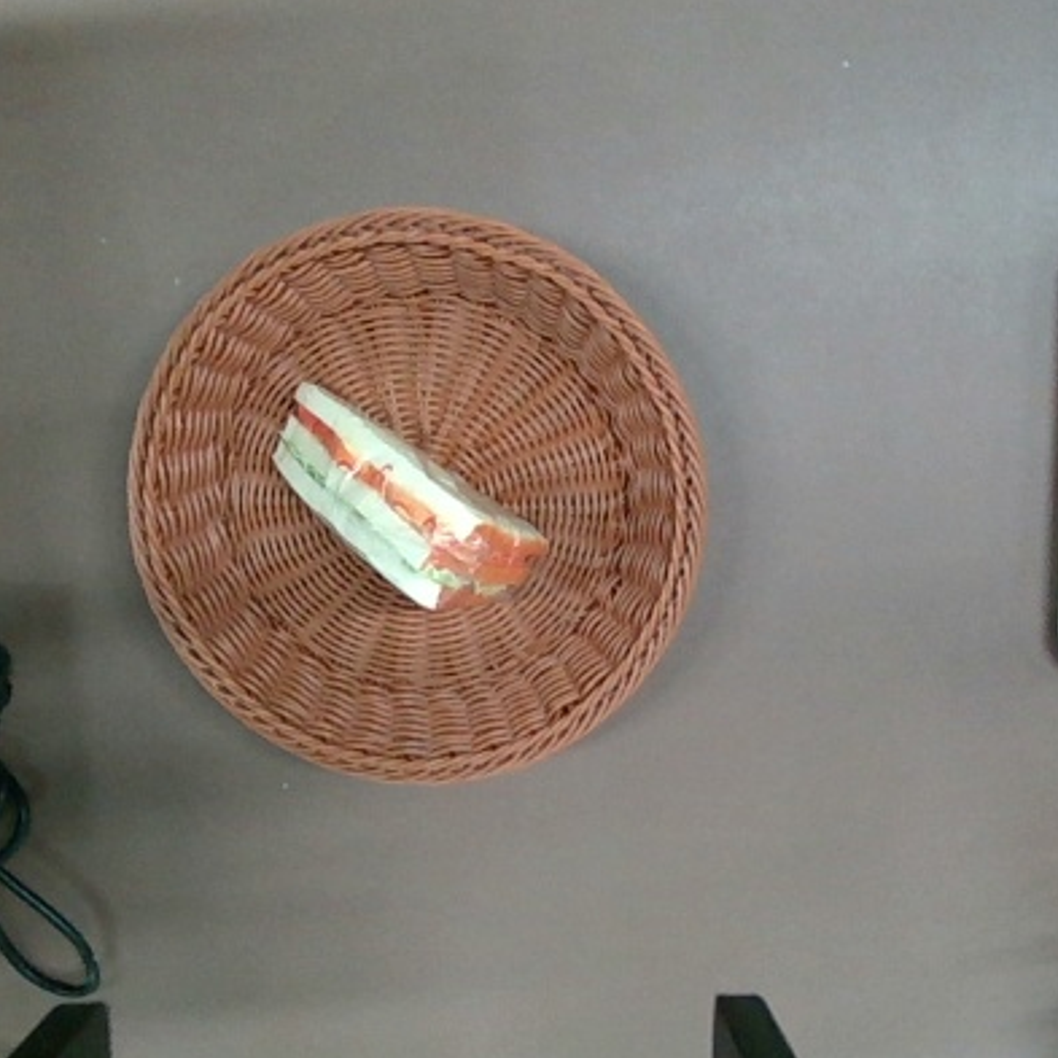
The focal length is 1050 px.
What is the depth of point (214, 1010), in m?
0.649
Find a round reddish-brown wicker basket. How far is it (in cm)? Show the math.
Pixel: (235, 617)
Edge pixels: (130, 496), (706, 496)
Apparent size = 706 - 130 = 576 px
True size ≈ 29.2 cm
Depth = focal length · true size / apparent size = 1050 · 29.2 / 576 = 53.2 cm
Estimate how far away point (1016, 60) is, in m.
0.546
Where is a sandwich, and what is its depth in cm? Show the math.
Pixel: (407, 499)
Edge pixels: (362, 558), (426, 461)
Apparent size = √((426 - 362)² + (558 - 461)²) = 116 px
True size ≈ 5.4 cm
Depth = focal length · true size / apparent size = 1050 · 5.4 / 116 = 48.9 cm
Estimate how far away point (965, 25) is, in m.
0.541
